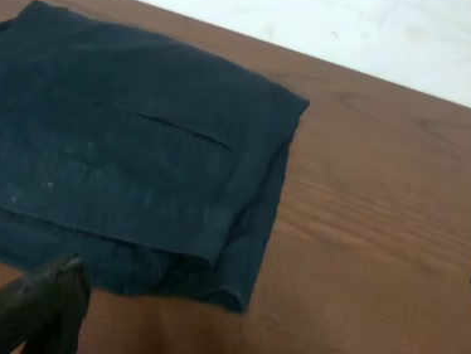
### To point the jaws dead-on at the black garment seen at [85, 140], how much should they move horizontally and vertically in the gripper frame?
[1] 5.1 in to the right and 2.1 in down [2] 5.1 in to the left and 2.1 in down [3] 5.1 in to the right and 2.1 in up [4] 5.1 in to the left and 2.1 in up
2

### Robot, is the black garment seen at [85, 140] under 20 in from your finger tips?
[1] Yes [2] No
1

